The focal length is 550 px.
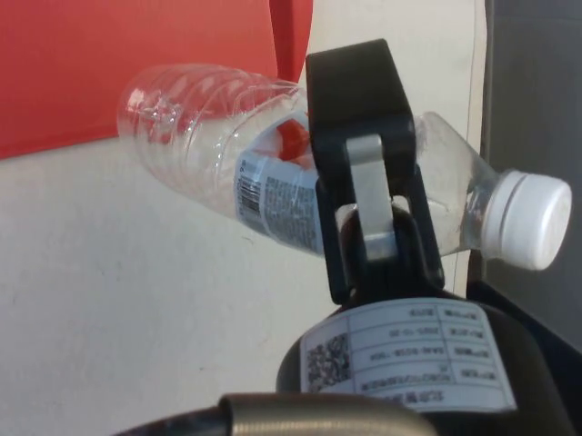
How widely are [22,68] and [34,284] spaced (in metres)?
0.199

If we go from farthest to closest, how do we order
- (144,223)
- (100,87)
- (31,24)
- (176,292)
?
1. (176,292)
2. (144,223)
3. (100,87)
4. (31,24)

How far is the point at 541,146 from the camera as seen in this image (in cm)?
116.8

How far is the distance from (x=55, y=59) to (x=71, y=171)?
9.7 cm

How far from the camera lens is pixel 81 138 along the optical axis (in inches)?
19.44

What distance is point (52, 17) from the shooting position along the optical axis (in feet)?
1.490

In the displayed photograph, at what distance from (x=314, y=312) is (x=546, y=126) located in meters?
0.755

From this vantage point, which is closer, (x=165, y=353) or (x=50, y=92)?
(x=50, y=92)

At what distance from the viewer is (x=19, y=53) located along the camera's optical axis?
0.456 metres

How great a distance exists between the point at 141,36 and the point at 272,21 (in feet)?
0.385

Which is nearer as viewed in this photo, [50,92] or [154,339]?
[50,92]

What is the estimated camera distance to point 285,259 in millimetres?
609

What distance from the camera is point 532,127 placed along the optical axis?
1.167 meters

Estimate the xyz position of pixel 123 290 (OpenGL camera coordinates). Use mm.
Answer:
(-171, -63, -560)

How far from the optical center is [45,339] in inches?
21.75

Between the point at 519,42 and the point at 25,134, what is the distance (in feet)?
3.196

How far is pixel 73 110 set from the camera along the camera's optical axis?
0.485 m

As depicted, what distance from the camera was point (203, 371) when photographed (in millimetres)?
627

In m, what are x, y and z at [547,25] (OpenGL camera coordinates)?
(0.477, 0.379, -1.043)

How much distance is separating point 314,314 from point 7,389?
1.081 feet

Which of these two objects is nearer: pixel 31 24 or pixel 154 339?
pixel 31 24

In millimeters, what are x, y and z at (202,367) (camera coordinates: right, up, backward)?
(-102, -157, -625)

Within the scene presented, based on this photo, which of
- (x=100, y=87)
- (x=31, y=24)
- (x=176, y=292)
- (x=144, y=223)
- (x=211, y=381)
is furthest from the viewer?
(x=211, y=381)
